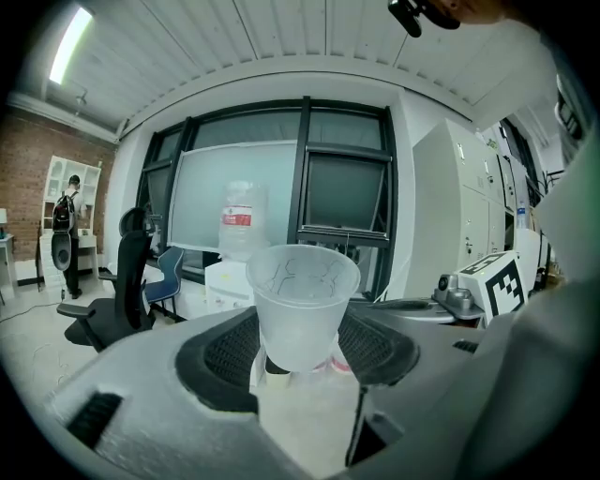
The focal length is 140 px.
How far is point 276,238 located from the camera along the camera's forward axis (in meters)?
1.354

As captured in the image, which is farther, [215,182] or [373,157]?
[215,182]

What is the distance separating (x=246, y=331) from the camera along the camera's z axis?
0.074 metres

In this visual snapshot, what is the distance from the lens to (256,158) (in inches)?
53.43

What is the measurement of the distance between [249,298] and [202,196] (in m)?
1.428

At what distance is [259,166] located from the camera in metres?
1.355

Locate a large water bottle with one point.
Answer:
(241, 219)

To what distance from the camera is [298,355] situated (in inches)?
3.18

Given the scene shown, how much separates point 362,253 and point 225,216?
5.032 ft

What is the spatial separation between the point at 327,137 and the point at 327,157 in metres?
0.334

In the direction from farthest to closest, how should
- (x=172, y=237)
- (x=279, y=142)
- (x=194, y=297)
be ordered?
(x=172, y=237), (x=279, y=142), (x=194, y=297)

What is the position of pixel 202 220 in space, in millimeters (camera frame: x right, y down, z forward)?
(-1129, -212, 1447)

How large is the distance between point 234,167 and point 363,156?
133.4 cm

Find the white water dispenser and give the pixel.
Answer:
(230, 281)

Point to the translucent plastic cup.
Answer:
[302,304]

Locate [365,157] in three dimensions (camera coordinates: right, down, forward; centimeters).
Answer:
(62.7, -78.7, 117.5)

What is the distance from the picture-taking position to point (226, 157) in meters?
1.395

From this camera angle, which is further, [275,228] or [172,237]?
[172,237]

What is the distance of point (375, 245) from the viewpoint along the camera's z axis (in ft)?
3.928

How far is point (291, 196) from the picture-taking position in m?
1.320
